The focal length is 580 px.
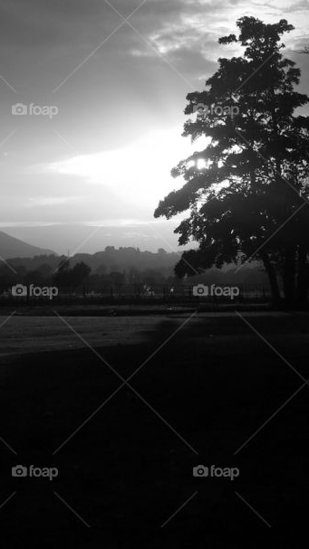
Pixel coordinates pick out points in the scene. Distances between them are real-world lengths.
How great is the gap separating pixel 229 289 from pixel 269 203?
9.02 m

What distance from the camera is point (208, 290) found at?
17.0 meters

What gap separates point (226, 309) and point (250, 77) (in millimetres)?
11560

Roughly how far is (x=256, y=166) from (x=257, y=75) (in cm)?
422

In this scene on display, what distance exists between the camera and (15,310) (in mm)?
35227

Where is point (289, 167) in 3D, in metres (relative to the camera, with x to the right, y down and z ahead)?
(6.15, -4.92, 27.11)

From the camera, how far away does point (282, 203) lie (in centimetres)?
2448

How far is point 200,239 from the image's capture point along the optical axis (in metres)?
24.5

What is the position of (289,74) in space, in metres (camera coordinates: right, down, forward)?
(6.20, -9.23, 26.98)

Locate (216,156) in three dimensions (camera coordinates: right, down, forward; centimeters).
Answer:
(272, -526, 2578)

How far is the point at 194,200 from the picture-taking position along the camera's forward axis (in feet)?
82.6

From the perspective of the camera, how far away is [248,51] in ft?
86.6

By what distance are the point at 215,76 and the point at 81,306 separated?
21.6 m

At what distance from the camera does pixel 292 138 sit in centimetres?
2646

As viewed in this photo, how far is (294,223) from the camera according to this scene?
24.9 metres

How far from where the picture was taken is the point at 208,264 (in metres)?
25.1
